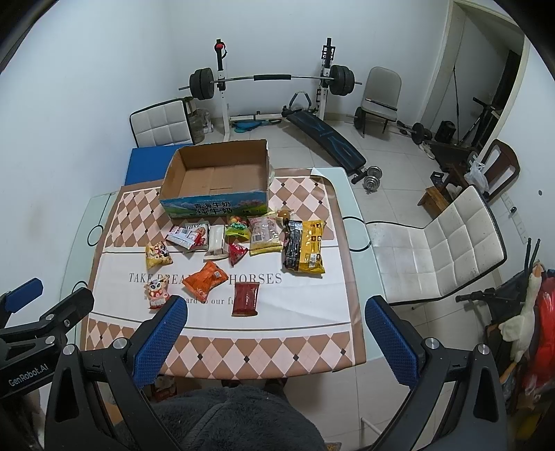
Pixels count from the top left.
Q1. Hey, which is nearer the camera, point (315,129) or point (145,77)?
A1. point (145,77)

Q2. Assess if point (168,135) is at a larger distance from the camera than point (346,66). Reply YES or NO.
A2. NO

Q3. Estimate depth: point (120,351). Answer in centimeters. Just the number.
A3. 6.5

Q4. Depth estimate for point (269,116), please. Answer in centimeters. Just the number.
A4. 217.9

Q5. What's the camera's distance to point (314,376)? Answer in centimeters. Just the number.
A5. 103.7

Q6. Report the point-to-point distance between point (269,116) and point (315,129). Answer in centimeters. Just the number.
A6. 64.2

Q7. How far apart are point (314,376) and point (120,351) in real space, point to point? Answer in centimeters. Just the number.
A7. 126.9

